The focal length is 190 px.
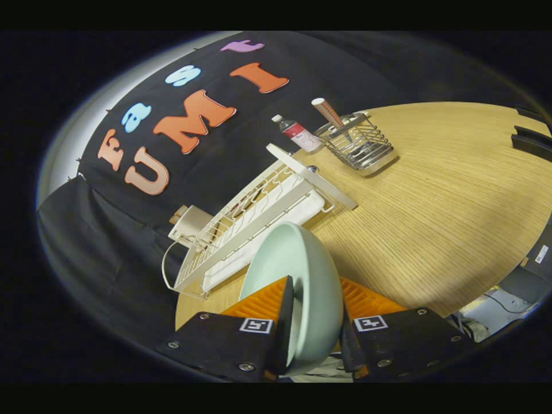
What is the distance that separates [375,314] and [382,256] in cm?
8.4

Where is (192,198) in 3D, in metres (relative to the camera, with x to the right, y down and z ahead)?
(-0.421, -0.051, 0.886)

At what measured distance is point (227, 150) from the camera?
77.6cm

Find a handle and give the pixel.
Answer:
(329, 112)

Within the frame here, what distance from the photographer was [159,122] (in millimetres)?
684

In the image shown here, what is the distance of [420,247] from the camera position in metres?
0.118

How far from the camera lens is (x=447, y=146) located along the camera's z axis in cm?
15.7

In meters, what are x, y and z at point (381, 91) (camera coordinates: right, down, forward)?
(0.464, -0.644, 0.619)

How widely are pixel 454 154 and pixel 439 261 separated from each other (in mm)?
160

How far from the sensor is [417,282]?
9.8 cm

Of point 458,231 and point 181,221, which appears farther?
point 181,221

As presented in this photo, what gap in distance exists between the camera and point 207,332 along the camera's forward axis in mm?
63

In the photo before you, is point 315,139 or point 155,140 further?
point 155,140

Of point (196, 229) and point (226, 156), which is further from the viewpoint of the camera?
point (226, 156)

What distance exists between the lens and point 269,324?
7.3cm

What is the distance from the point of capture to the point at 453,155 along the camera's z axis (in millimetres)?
141

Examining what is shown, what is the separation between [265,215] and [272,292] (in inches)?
5.74

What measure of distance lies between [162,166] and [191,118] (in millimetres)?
299

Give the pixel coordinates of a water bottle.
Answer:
[298, 134]
